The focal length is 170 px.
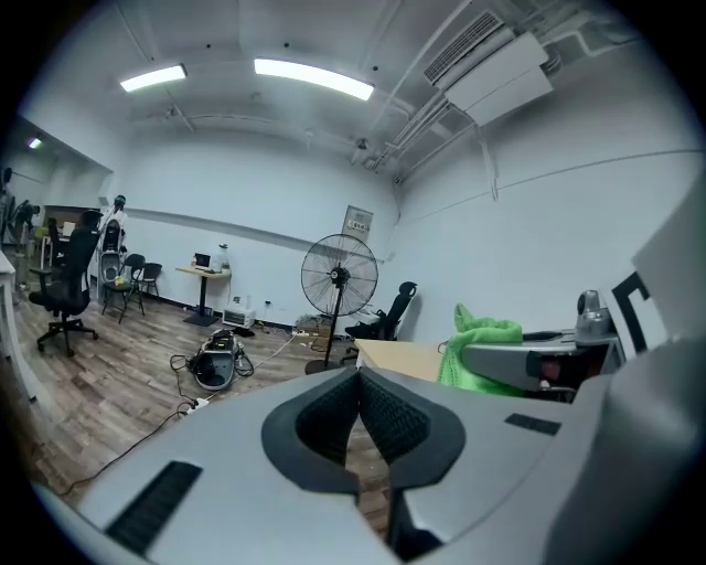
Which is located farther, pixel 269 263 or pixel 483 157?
pixel 269 263

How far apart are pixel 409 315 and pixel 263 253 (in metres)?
2.311

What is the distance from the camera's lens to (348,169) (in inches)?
99.15

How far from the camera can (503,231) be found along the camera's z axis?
1.115m

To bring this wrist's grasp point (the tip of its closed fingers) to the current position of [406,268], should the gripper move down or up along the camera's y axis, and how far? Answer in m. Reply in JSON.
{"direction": "up", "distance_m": 0.269}

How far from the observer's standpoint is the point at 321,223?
8.208 feet

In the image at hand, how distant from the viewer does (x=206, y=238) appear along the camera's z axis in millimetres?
2025

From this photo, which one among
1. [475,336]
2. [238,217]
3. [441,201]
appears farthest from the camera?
[238,217]

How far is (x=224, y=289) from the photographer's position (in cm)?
220.5

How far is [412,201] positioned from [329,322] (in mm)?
2352

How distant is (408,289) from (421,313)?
1.194ft

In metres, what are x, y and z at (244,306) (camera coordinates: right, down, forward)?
(-1.729, 0.347, 2.272)

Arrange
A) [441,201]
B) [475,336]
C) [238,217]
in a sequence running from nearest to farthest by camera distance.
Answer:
[475,336]
[441,201]
[238,217]

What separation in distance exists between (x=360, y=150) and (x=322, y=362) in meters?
2.998

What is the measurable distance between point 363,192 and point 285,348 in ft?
8.829

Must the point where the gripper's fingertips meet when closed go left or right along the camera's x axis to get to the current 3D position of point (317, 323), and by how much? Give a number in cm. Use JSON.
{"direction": "left", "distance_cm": 59.9}

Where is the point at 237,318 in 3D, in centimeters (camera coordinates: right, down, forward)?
(-174.2, 50.8, 211.5)

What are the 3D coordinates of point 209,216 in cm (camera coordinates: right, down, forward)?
(-225.4, -102.0, 195.4)

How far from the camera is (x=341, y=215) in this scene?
2.580m

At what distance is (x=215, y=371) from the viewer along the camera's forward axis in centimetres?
108.8

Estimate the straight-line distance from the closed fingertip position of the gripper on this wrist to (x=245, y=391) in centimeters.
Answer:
153.4

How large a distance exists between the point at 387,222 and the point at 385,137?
4.535 ft

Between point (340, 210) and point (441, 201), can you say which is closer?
point (441, 201)

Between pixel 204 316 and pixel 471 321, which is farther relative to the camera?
pixel 204 316

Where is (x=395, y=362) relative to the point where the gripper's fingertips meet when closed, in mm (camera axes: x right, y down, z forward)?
(143, 258, 504)

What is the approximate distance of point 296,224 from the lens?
2.391 meters

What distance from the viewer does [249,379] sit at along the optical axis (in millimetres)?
1221
